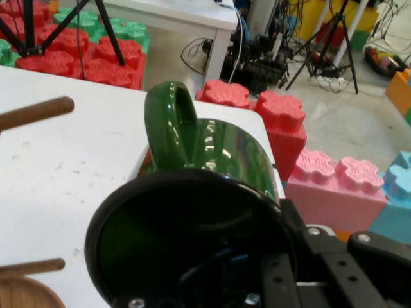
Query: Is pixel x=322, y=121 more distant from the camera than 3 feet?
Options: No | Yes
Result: Yes
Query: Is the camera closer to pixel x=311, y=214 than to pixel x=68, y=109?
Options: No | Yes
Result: No
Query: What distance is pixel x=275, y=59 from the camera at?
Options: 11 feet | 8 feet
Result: 8 feet
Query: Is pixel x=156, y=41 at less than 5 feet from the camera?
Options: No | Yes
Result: No
